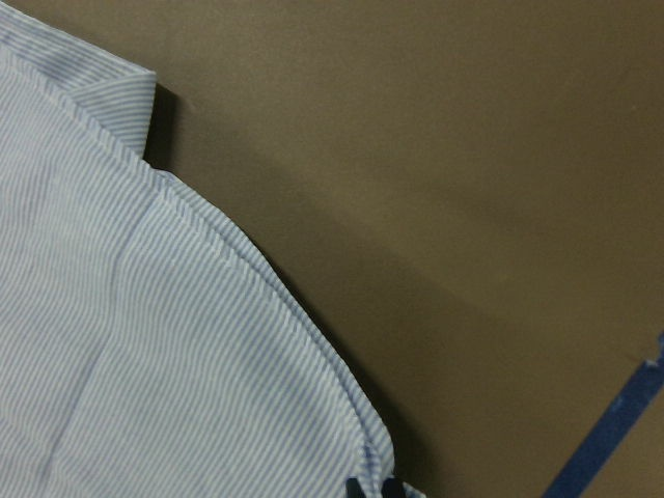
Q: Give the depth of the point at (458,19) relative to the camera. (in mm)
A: 184 millimeters.
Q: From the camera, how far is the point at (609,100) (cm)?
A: 17.2 centimeters.
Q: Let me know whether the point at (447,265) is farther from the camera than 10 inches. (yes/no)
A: No.
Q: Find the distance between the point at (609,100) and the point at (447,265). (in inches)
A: 3.2 inches.
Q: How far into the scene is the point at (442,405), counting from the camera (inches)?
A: 7.1 inches.
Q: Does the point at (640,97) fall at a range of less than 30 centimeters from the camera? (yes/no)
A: Yes.
